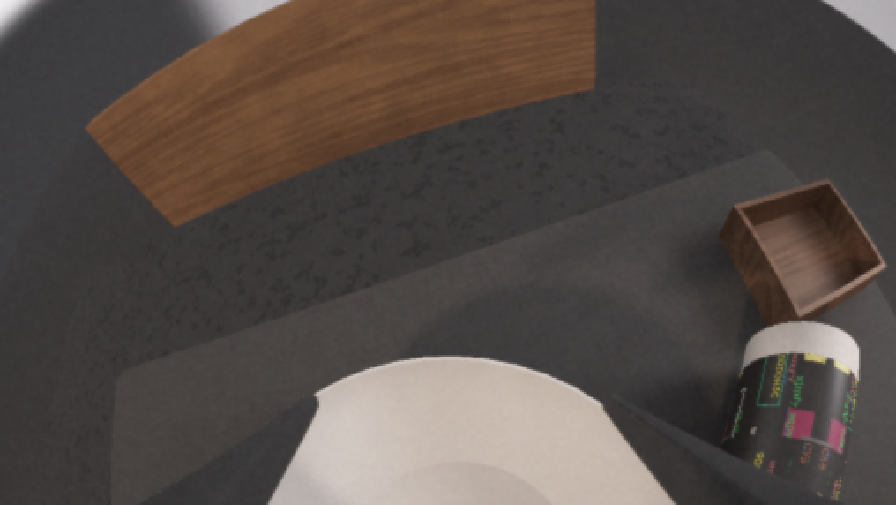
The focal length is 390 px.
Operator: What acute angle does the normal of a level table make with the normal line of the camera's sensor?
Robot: 37°
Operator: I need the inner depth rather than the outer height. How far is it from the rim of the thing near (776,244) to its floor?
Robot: 0.026 m
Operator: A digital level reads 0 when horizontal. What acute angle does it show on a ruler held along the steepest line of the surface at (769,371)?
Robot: 60°
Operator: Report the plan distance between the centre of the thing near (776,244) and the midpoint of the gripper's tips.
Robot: 0.229 m
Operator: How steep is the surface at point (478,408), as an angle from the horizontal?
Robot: 51°
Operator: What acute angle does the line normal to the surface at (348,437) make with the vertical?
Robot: 54°
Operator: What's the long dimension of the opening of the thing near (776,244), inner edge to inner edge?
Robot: 0.100 m
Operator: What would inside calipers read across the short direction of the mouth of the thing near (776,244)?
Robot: 0.070 m
